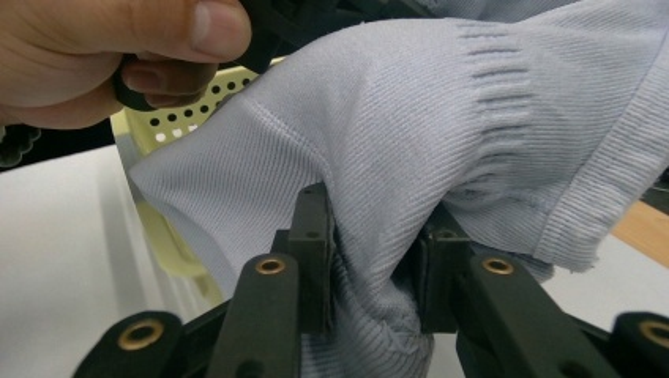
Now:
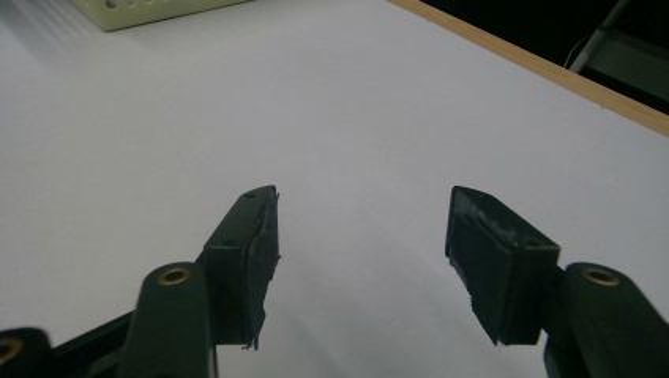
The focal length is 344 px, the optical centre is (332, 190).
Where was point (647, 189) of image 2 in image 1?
out of view
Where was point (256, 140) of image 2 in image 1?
out of view
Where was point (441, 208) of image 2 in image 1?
out of view
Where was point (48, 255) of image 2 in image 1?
out of view
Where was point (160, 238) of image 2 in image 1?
out of view
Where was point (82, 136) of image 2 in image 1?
out of view
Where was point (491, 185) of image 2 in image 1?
out of view
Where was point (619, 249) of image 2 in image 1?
out of view
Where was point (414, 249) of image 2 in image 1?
out of view
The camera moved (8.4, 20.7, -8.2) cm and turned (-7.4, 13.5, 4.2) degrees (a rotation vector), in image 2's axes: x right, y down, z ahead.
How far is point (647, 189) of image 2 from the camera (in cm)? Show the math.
In image 1: out of view, so can't triangulate
Estimated depth ≈ 24.5 cm
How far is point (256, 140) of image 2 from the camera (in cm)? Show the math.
In image 1: out of view, so can't triangulate
Estimated depth ≈ 22.5 cm
